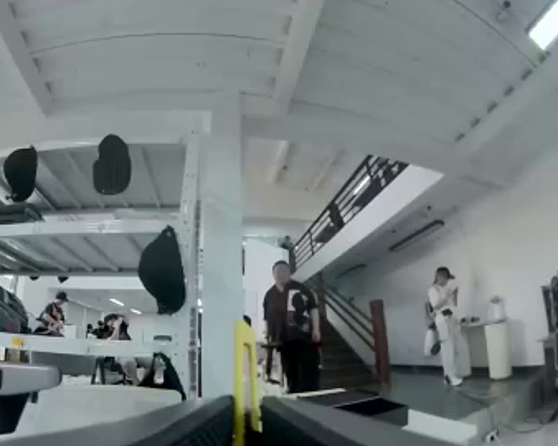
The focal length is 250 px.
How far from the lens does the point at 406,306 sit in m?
4.211

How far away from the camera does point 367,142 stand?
219.0cm

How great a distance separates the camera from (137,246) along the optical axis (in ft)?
3.106

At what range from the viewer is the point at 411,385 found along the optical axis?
2809mm

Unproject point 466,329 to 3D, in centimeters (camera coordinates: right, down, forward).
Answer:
(286.9, 146.2, 304.0)

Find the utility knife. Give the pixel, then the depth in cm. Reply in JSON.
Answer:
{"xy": [243, 418], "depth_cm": 8.7}

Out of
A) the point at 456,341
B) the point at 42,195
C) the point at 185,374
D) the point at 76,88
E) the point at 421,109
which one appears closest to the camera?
the point at 185,374

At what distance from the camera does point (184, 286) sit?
700 mm

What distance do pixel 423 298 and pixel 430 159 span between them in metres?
2.634

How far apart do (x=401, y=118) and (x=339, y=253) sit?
2988 mm

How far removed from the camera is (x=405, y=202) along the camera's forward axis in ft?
10.608

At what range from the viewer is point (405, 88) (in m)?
1.973

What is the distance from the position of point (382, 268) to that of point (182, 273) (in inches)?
196.11

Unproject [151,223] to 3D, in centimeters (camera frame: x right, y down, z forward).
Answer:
(-43.4, -0.8, 78.2)

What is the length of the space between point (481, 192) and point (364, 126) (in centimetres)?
248.2

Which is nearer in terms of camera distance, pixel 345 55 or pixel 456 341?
pixel 345 55

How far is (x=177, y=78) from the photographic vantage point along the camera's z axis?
173.9 centimetres

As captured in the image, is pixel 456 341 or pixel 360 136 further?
pixel 456 341
